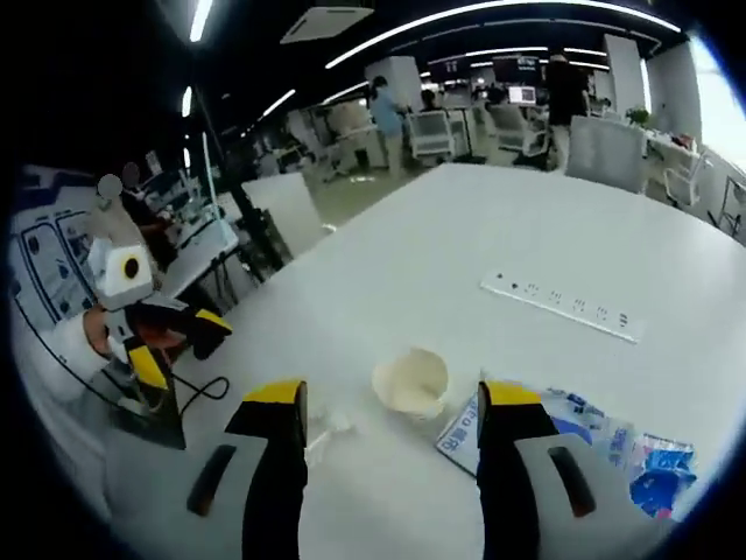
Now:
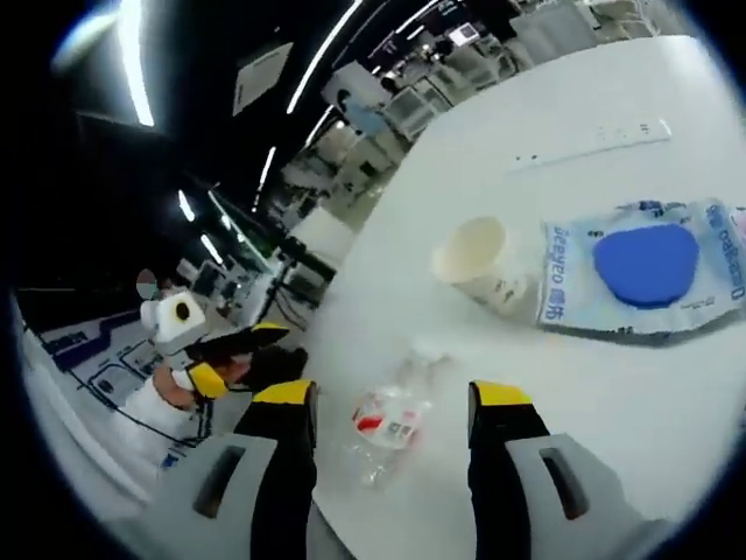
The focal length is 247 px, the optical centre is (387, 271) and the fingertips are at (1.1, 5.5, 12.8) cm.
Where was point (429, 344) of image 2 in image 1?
[341, 408]
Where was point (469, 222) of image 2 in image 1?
[419, 349]
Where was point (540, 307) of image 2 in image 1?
[442, 435]
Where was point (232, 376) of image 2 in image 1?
[162, 343]
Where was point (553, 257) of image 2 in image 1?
[472, 404]
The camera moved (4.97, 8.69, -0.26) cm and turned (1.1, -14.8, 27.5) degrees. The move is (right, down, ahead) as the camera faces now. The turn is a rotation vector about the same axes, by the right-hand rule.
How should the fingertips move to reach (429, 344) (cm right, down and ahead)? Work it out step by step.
Match in image 1: (341, 408)
Lens distortion: too large to triangulate
Depth by eye ≈ 27.7 cm
Right of the camera ≈ 4.9 cm
Down from the camera ≈ 8.5 cm
From the fingertips = (right, down, depth) − fingertips = (4.9, 8.5, 27.7) − (1.1, 5.5, 12.8) = (3.8, 3.0, 14.9) cm
Between the fingers? no
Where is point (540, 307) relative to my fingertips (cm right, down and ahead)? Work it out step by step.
Match in image 1: (442, 435)
Lens distortion: too large to triangulate
Depth by eye ≈ 17.9 cm
Right of the camera ≈ 13.0 cm
Down from the camera ≈ 3.0 cm
From the fingertips = (right, down, depth) − fingertips = (13.0, 3.0, 17.9) − (1.1, 5.5, 12.8) = (11.9, -2.5, 5.1) cm
Between the fingers? no
